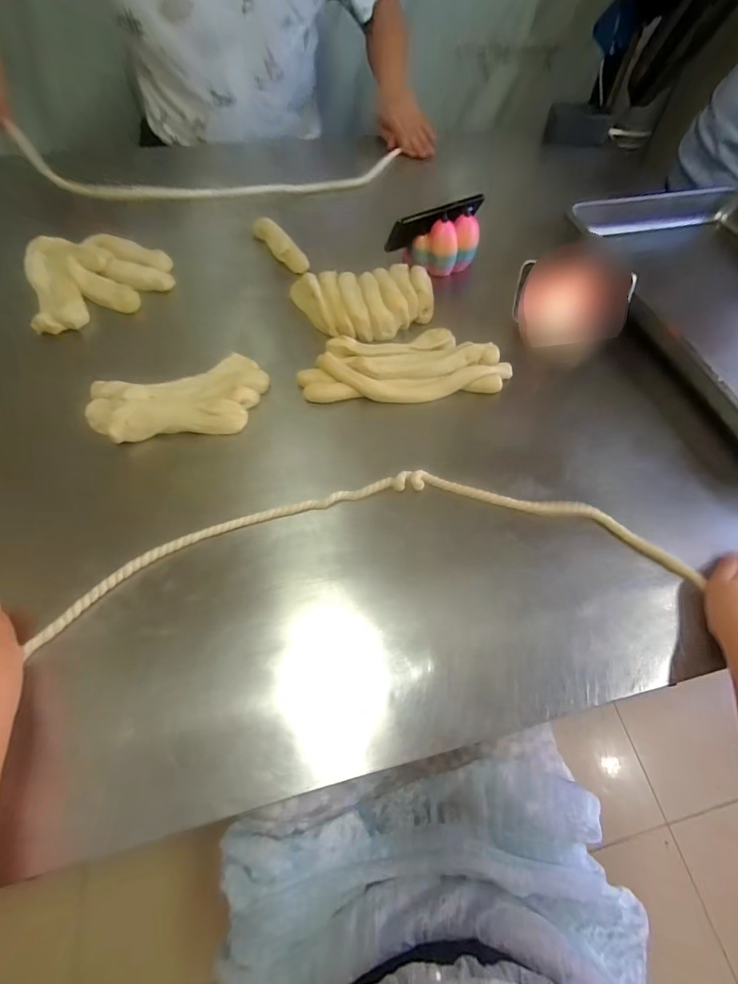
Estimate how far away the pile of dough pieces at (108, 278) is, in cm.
60.3
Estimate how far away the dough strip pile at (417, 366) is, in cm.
54.9
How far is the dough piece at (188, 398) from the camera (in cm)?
50.5
